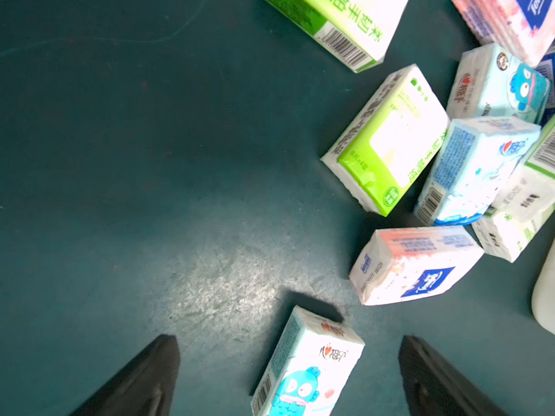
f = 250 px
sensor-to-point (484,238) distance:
21 cm
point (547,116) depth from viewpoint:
19 cm
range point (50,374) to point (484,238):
31 cm
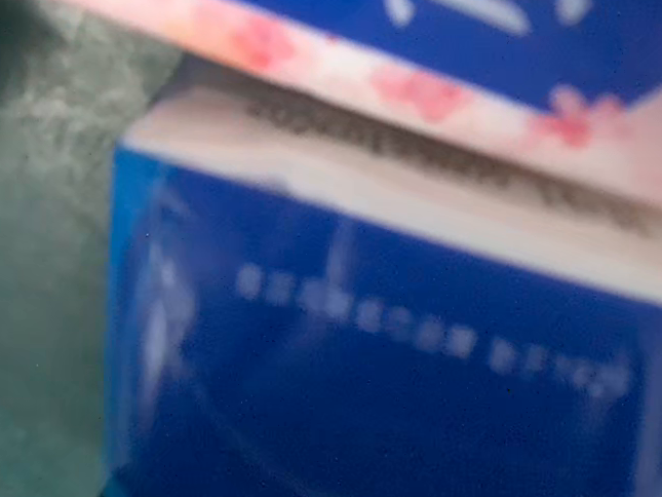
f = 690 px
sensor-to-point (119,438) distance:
6 cm
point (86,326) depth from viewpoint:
10 cm
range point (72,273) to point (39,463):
3 cm
